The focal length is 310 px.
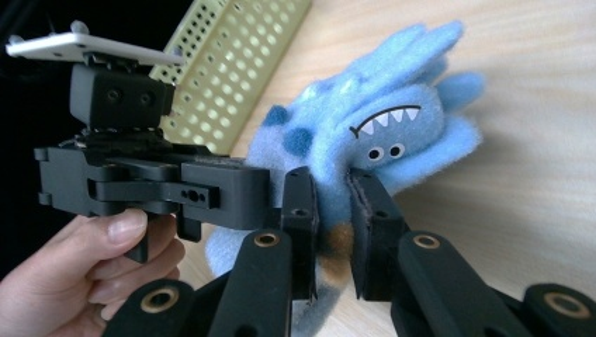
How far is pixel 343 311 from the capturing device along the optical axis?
0.500ft

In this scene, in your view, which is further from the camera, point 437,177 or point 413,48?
point 437,177

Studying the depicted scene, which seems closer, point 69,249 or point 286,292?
point 286,292

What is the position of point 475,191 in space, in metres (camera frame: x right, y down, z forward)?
(0.078, 0.010, 0.133)

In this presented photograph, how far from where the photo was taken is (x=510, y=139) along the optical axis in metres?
0.13

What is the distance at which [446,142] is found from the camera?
9.2 cm

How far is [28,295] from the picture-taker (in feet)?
0.49

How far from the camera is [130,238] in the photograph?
142mm

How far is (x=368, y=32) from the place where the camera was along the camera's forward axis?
247 millimetres

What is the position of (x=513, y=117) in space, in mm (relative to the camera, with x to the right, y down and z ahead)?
(97, -23, 136)

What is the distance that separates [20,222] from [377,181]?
3.795 feet

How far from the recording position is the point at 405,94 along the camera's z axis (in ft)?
0.29

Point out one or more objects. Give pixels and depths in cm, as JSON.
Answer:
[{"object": "toy", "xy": [380, 141], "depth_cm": 9.0}]

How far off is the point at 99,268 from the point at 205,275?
0.348 feet

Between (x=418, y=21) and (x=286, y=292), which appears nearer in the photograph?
(x=286, y=292)

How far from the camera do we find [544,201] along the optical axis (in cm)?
11.4

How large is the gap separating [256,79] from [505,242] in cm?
27.8

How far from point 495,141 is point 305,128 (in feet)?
0.30
